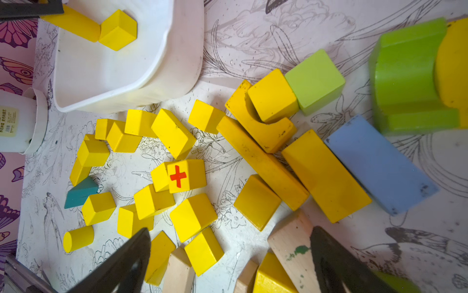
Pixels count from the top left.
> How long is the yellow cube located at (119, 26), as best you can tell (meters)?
0.066
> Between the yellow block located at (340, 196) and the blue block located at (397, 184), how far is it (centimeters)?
3.3
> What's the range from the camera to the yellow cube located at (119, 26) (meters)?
0.242
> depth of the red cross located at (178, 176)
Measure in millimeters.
170
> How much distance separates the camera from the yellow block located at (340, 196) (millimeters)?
118
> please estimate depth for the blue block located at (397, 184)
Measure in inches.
4.1
